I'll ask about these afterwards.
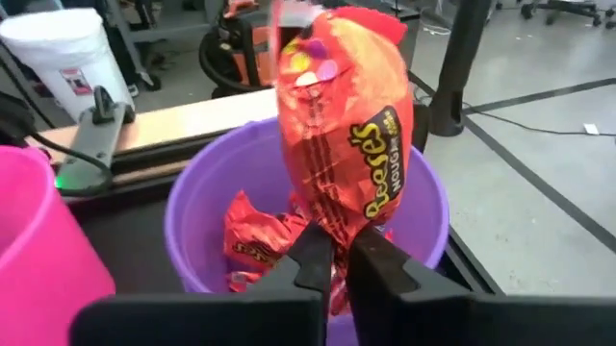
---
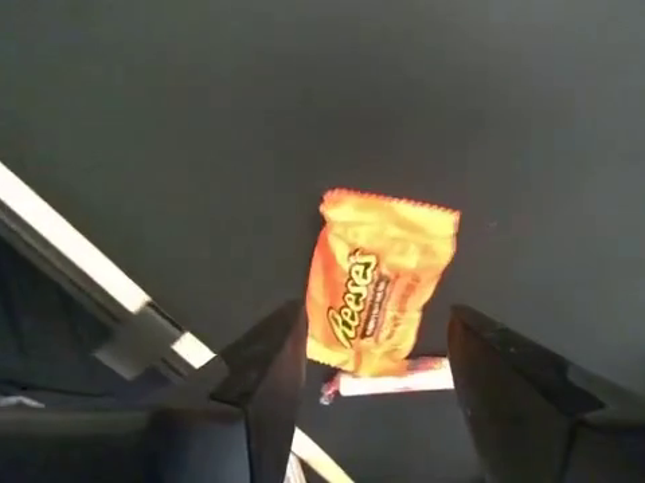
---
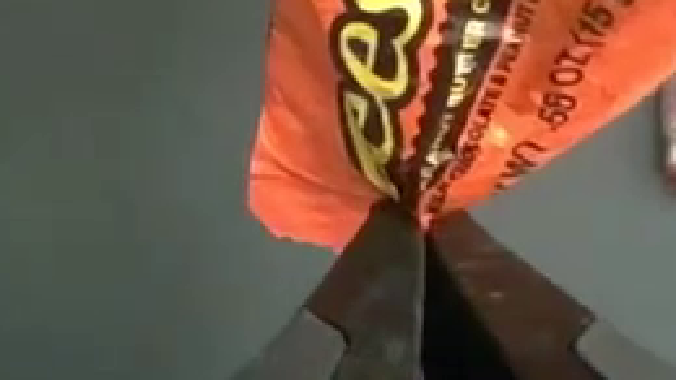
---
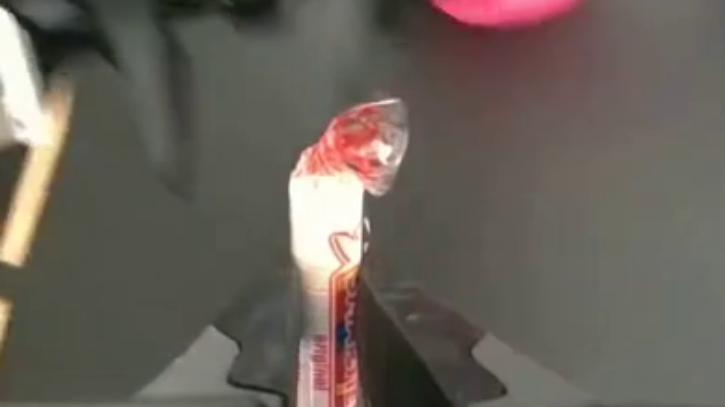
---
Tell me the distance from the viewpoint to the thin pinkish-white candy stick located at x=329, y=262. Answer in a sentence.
From where the picture was taken, the thin pinkish-white candy stick located at x=329, y=262 is about 100 mm away.
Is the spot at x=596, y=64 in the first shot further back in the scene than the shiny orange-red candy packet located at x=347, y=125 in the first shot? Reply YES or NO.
YES
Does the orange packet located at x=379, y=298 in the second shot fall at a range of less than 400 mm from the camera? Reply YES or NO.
YES
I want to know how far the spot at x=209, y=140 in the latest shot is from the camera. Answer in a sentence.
The photo places the spot at x=209, y=140 in the latest shot at a depth of 427 mm.
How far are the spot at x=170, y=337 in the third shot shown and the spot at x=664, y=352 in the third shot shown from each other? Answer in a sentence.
The spot at x=170, y=337 in the third shot shown and the spot at x=664, y=352 in the third shot shown sit about 146 mm from each other.
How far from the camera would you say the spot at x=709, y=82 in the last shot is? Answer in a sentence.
Seen from the camera, the spot at x=709, y=82 in the last shot lies at a depth of 340 mm.
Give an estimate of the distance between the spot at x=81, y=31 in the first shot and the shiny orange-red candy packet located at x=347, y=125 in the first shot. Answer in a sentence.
The estimated distance from the shiny orange-red candy packet located at x=347, y=125 in the first shot to the spot at x=81, y=31 in the first shot is 1775 mm.
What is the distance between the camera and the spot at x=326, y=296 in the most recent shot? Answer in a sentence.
The range from the camera to the spot at x=326, y=296 in the most recent shot is 101 mm.
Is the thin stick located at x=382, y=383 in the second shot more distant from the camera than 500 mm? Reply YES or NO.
NO
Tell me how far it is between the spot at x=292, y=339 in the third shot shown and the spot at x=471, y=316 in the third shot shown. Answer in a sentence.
Going straight from the spot at x=292, y=339 in the third shot shown to the spot at x=471, y=316 in the third shot shown covers 16 mm.
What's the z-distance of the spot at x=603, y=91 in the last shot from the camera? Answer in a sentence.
The camera sees the spot at x=603, y=91 in the last shot at a depth of 356 mm.
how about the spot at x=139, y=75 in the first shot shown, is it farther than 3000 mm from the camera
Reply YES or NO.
NO
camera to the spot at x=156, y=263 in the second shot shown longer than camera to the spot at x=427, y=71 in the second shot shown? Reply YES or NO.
YES
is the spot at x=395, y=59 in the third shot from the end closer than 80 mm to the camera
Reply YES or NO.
NO
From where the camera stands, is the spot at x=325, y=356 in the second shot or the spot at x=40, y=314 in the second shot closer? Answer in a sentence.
Comparing the spot at x=325, y=356 in the second shot with the spot at x=40, y=314 in the second shot, the nearer to the camera is the spot at x=325, y=356 in the second shot.
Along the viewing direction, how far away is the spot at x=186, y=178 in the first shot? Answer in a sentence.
The spot at x=186, y=178 in the first shot sits 175 mm from the camera.
